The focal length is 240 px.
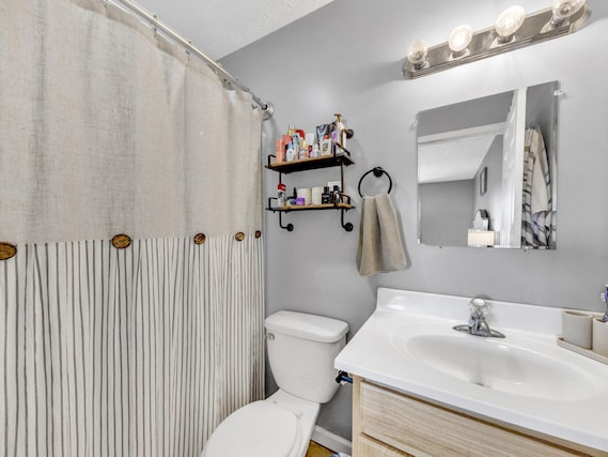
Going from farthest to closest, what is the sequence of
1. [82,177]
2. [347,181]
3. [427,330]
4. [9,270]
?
[347,181] → [427,330] → [82,177] → [9,270]

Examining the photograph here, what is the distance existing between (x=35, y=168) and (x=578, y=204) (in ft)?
5.32

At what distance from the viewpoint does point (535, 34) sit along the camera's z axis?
2.72ft

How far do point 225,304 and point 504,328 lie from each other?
3.79 feet

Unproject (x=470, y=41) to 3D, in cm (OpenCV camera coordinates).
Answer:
(62, -70, 90)

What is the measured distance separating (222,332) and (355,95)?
130 cm

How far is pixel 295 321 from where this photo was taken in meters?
1.20

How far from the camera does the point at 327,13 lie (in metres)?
1.22

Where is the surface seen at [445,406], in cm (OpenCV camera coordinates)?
(36, 45, 61)

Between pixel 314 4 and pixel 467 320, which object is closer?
pixel 467 320

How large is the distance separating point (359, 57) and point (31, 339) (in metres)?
1.56

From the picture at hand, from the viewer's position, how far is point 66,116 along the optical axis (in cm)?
67

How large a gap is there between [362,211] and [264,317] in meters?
0.86

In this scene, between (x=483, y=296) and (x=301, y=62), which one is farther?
(x=301, y=62)

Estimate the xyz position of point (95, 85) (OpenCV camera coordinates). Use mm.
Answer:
(-632, -433, 722)

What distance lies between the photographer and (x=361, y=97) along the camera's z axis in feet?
3.76

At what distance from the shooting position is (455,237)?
980 millimetres

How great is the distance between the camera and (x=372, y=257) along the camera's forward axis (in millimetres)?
1050

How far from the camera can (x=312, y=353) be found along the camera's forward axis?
3.66 ft

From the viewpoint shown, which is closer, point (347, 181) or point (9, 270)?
point (9, 270)

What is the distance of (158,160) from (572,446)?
1.33 meters

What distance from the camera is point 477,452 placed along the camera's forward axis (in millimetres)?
568

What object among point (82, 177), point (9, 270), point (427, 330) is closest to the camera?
point (9, 270)
